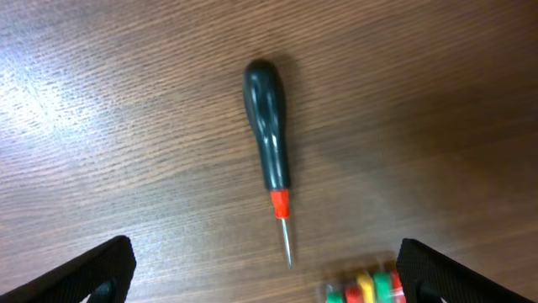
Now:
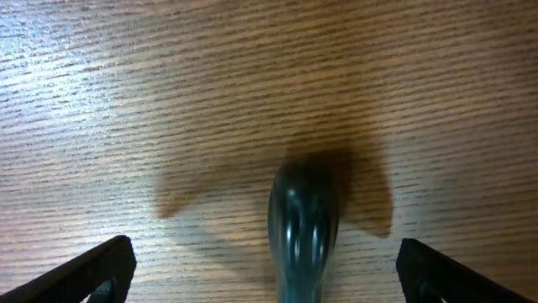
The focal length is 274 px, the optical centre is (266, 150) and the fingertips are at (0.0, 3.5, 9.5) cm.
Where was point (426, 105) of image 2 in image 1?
[324, 20]
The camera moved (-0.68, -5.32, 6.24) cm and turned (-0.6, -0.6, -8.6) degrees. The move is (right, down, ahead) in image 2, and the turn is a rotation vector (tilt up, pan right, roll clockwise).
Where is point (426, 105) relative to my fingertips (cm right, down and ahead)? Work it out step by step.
In image 1: (324, 20)
Lens distortion: small
Without the rotation = (324, 20) rotated by (0.6, 0.6, 8.6) degrees = (346, 27)
Shift in x = 346 - 426 = -80 px
Pixels from centre = 346 - 266 = 80 px
Depth = (focal length · move right - pixels from centre · move ahead) / shift = (274 · (-0.68) - 80 · 6.24) / (-80) = (-186.32 - 499.2) / (-80) = -685.52 / (-80) = 8.6 cm
Right of the camera = (x - centre x) · depth / focal length = (426 - 266) · 8.6 / 274 = 5.0 cm
Down from the camera = (y - centre y) · depth / focal length = (105 - 150) · 8.6 / 274 = -1.4 cm
From the fingertips = (right, down, depth) - fingertips = (5.0, -1.4, 8.6) - (0.0, 3.5, 9.5) = (5.0, -4.9, -0.9) cm
Between the fingers? no
